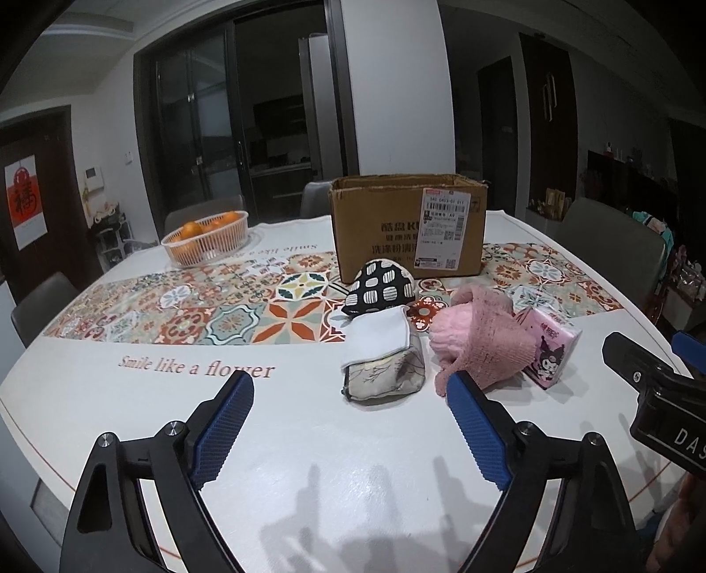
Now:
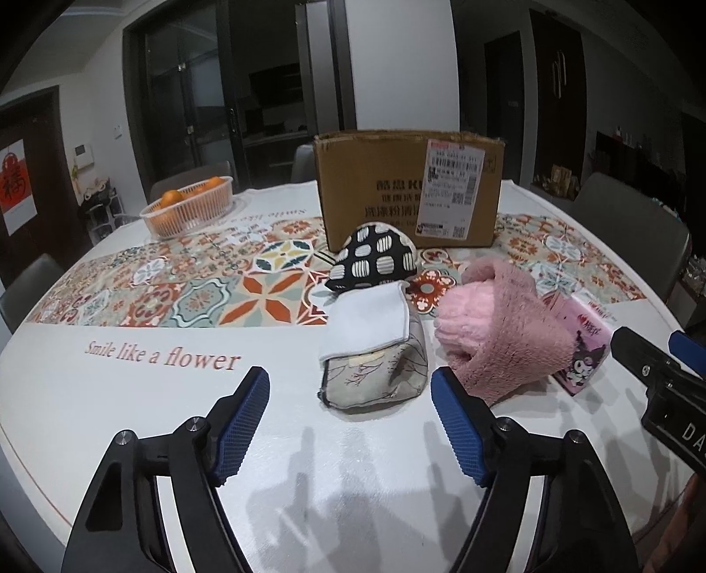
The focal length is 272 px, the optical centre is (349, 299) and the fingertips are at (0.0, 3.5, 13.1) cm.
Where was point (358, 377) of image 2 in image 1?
[373, 376]
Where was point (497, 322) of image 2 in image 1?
[473, 331]
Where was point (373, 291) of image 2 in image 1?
[381, 313]
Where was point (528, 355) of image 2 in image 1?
[498, 354]
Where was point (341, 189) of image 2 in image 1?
[352, 231]
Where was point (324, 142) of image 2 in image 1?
[338, 191]
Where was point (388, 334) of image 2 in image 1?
[394, 344]
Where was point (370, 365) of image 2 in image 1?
[381, 367]
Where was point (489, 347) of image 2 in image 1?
[468, 350]
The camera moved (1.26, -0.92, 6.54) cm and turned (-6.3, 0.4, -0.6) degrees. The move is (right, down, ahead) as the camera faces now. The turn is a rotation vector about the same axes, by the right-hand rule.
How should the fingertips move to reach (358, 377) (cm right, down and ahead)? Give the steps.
Match in image 1: (373, 376)
Lens distortion: small
Corrected for the turn = (373, 376) rotated by (6.3, -0.4, 0.6) degrees = (370, 345)
Parallax in y = 345 - 377 = -32 px
Pixels from centre = 345 - 299 = 46 px
Depth = (focal length * move down - pixels from centre * move ahead) / parallax = (272 * (-0.92) - 46 * 6.54) / (-32) = (-250.24 - 300.84) / (-32) = -551.08 / (-32) = 17.2 cm
Right of the camera = (x - centre x) * depth / focal length = (358 - 349) * 17.2 / 272 = 0.6 cm
Down from the camera = (y - centre y) * depth / focal length = (377 - 299) * 17.2 / 272 = 4.9 cm
From the fingertips = (right, down, depth) - fingertips = (0.6, 4.9, 17.2) - (0.0, 3.5, 13.1) = (0.6, 1.4, 4.1) cm
Is that point where the fingertips would close? no
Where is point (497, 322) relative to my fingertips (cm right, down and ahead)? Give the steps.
Match in image 1: (473, 331)
Lens distortion: too large to triangulate
Estimated depth ~ 14.8 cm
Right of the camera ~ 9.0 cm
Down from the camera ~ 1.4 cm
From the fingertips = (right, down, depth) - fingertips = (9.0, 1.4, 14.8) - (0.0, 3.5, 13.1) = (9.0, -2.1, 1.7) cm
Is that point where the fingertips would close? no
